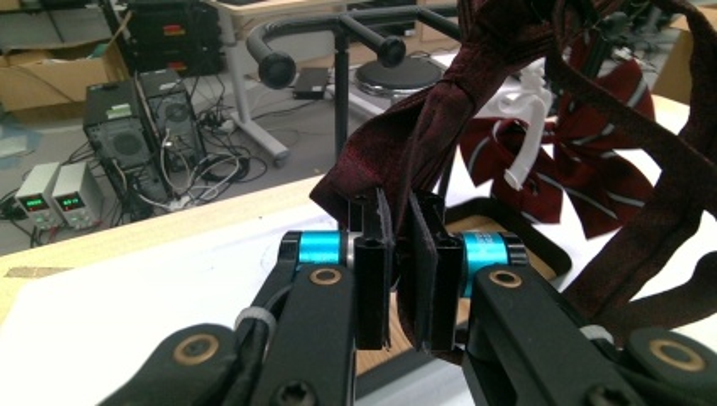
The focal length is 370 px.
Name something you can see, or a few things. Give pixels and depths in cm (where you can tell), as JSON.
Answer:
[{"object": "dark maroon tie", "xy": [438, 109]}, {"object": "white hook", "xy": [528, 141], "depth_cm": 24.6}, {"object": "striped maroon bow tie", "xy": [591, 181]}]

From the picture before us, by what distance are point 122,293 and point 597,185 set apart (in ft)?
1.204

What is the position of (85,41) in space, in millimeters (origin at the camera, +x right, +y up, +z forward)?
(-1594, 942, 2122)

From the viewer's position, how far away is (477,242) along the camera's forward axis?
80 mm

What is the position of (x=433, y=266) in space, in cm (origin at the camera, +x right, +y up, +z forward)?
(1.6, -1.3, 7.6)

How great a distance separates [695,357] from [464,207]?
28.5 centimetres

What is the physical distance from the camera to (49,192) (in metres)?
1.269

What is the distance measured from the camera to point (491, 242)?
80mm

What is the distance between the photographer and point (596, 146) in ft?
0.810

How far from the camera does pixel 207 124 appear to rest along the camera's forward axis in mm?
1852

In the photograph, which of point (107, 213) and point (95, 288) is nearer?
point (95, 288)

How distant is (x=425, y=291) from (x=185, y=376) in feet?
0.159

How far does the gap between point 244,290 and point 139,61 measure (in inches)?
103.16

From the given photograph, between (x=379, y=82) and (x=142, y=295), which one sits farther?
(x=379, y=82)

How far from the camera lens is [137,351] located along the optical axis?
249 millimetres

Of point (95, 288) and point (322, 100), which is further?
point (322, 100)

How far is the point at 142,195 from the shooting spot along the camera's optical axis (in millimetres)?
1364

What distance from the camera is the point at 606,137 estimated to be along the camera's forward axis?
0.790ft
